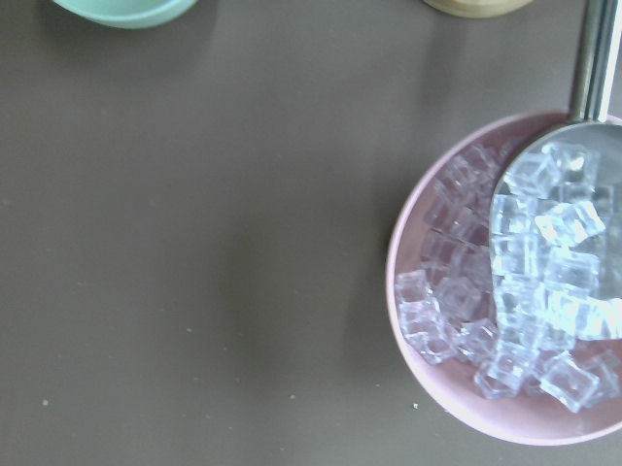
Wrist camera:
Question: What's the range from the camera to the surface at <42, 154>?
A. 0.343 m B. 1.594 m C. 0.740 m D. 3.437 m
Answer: A

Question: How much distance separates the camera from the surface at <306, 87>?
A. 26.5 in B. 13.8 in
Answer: B

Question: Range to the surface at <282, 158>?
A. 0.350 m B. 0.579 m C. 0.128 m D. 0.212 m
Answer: A

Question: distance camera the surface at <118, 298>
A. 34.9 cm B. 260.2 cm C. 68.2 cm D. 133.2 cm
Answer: A

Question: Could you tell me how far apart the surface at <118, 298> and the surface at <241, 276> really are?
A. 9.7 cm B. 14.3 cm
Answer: A

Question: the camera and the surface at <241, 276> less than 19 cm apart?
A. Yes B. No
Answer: B

